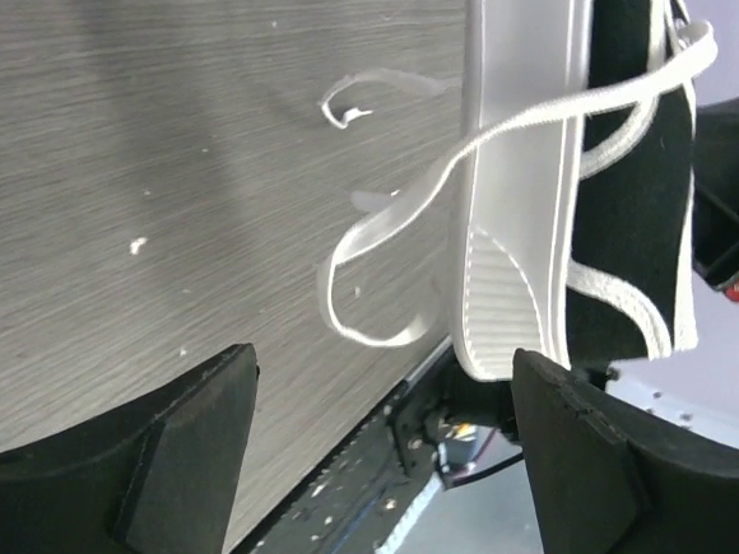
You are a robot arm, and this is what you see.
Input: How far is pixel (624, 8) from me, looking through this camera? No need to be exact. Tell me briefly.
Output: 14 cm or so.
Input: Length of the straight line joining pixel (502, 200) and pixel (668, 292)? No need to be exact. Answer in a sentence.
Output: I get 6 cm.
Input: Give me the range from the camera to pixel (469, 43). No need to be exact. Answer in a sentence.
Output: That's 16 cm.
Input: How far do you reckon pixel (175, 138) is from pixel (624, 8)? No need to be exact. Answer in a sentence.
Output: The distance is about 23 cm.
